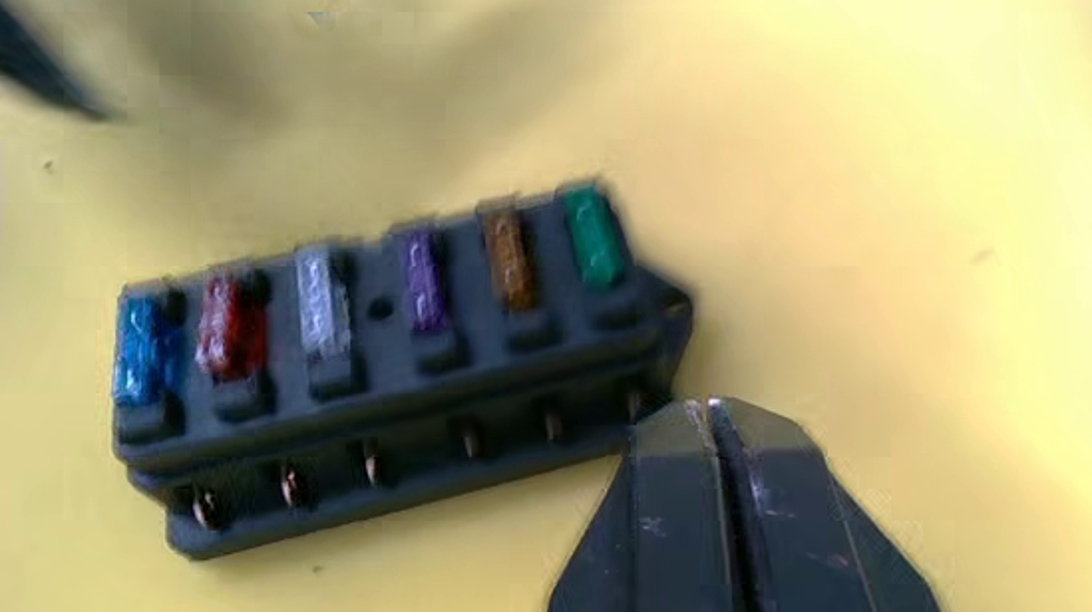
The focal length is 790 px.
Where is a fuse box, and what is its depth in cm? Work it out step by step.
Pixel: (333, 382)
Edge pixels: (113, 434), (690, 299)
Span in the image = √((690 − 113)² + (434 − 299)²) = 593 px
Physical span ≈ 9.7 cm
Depth = focal length × physical span / span in the image = 790 × 9.7 / 593 = 12.9 cm
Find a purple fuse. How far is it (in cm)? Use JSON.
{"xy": [426, 303], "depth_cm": 12.6}
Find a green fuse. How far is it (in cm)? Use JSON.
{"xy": [599, 253], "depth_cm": 12.8}
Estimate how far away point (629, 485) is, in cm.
7.2
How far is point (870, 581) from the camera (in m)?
0.064
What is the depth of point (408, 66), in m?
0.186
